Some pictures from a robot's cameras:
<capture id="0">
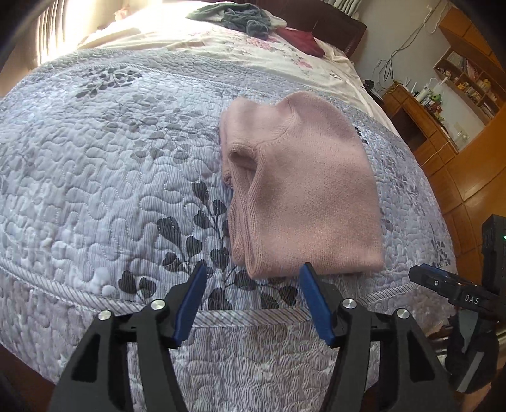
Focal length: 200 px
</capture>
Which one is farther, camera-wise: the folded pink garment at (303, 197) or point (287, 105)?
point (287, 105)
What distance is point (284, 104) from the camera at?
29.7 cm
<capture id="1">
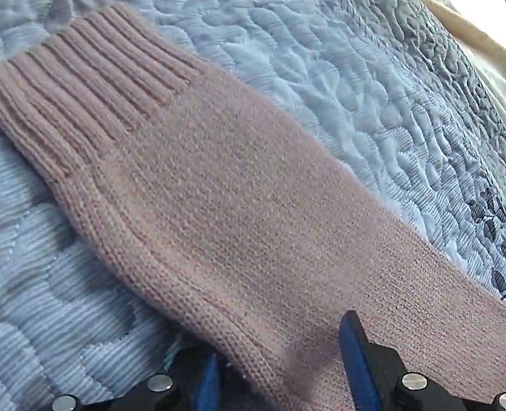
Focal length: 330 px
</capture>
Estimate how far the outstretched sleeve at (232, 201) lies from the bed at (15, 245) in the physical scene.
8.0 cm
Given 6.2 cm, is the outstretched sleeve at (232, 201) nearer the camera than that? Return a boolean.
false
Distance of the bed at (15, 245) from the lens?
8.5 cm
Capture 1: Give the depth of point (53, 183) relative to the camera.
9.8 cm
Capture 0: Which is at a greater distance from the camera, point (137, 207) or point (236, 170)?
point (236, 170)
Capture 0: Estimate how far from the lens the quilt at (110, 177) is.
18.2 cm
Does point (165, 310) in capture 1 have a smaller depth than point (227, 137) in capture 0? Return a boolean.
true
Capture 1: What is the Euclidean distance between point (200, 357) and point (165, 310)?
1.8 cm
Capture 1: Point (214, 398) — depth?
8.1 cm
